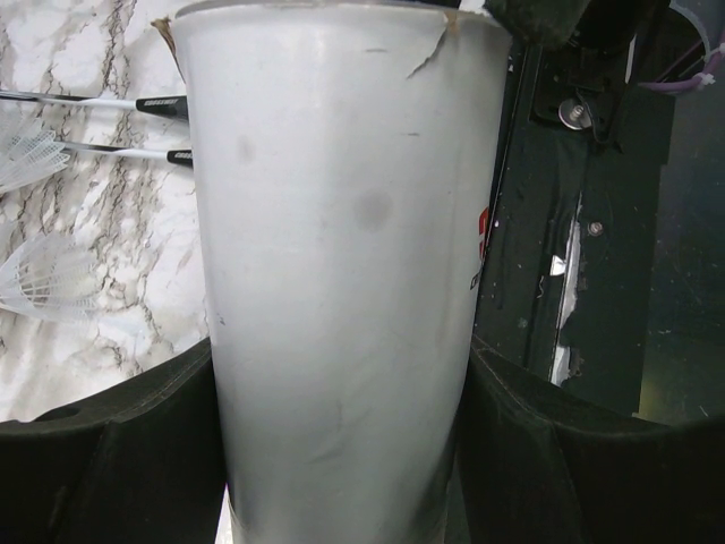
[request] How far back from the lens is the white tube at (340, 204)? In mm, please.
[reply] 70mm
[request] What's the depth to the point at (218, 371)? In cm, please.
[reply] 9.7cm
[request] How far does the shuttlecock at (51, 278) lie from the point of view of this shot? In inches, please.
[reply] 12.8in
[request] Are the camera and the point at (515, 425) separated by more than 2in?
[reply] Yes
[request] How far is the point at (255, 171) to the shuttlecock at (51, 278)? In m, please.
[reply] 0.332m
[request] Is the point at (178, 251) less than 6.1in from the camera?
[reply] No
